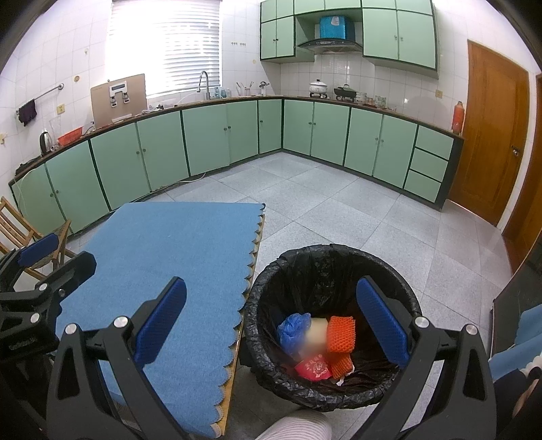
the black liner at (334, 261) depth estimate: 1.5 ft.
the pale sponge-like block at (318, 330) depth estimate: 1.5 ft.
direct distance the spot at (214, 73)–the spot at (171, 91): 1.9 ft.
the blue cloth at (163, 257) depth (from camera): 1.5 ft.
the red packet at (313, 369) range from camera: 1.3 ft.
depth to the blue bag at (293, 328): 1.4 ft.
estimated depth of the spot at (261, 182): 6.2 ft.
